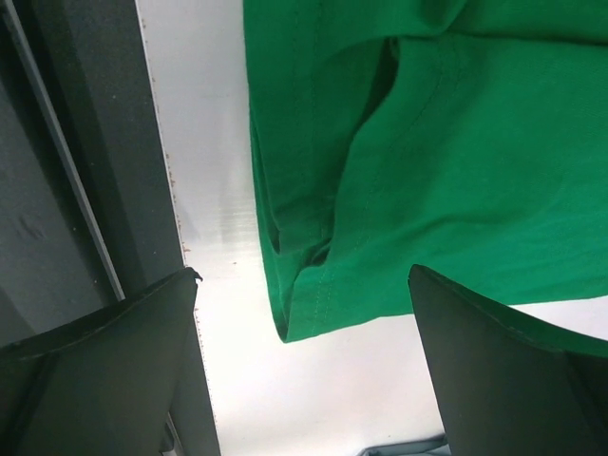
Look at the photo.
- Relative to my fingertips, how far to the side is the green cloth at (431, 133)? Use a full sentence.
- The lateral offset of the green cloth from the gripper fingertips is 2 inches right.
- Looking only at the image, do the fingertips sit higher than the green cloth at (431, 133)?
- No.
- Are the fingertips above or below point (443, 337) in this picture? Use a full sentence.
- The fingertips appear above point (443, 337) in the picture.
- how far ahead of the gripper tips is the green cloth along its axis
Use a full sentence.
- Moving straight along its axis, the tool tip reaches the level of the green cloth after 1 inch.
